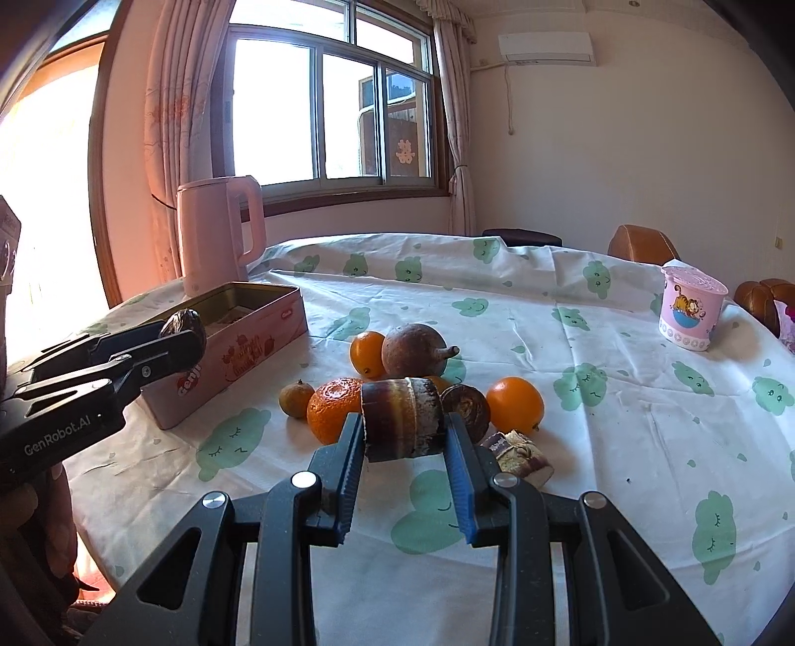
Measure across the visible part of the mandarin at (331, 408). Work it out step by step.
Physical size ≈ 4.2 cm
Endpoints: (312, 432), (357, 378)
Size in pixels = sqrt((357 - 312)^2 + (432 - 378)^2) = 70 px
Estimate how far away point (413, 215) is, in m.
1.99
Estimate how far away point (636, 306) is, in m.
0.34
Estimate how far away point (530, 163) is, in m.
1.98
